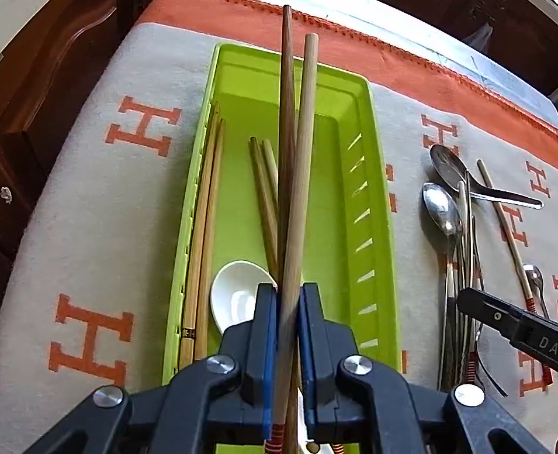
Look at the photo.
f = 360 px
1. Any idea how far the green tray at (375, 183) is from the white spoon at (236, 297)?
11.0 centimetres
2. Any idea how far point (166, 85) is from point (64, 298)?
17.3 centimetres
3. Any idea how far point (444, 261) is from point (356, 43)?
24.6 centimetres
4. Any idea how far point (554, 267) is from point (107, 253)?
42.5 centimetres
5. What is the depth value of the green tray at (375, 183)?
22.0 centimetres
